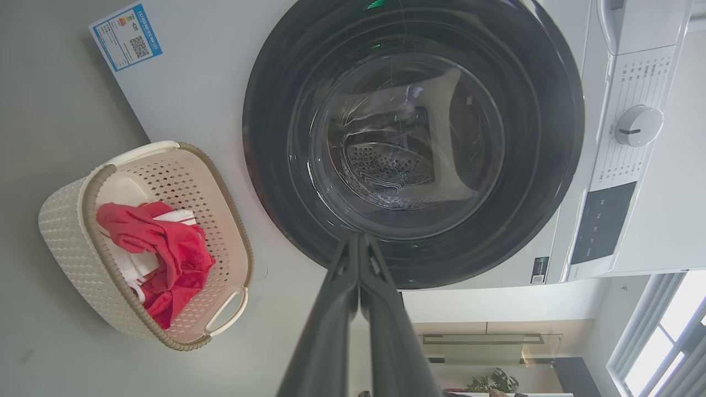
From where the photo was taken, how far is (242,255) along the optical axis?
0.50m

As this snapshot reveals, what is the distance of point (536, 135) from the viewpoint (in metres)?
0.35

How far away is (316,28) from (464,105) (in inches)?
8.71

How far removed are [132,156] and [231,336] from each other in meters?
0.50

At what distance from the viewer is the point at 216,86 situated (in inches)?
15.16

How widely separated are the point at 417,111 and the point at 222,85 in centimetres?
28.7

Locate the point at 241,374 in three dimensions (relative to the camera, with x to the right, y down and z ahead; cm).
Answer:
(-26.8, 42.9, 64.0)

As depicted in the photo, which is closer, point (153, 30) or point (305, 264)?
point (153, 30)

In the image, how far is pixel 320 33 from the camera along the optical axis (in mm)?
313

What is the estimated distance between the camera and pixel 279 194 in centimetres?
42.3

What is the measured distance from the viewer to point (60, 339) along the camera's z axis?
0.32 m

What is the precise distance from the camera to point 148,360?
1.401 ft

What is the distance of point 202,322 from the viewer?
0.40 metres

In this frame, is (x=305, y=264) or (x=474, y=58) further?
(x=305, y=264)

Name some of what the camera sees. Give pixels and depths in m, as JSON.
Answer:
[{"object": "control dial", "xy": [636, 125], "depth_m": 0.305}, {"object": "basket", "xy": [71, 220], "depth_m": 0.262}, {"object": "clothes", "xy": [166, 248], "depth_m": 0.330}, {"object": "door", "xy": [414, 137], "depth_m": 0.421}]

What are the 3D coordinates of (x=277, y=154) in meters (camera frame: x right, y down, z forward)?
(-0.109, -0.061, 0.393)

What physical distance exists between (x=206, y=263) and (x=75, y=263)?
15.7 centimetres
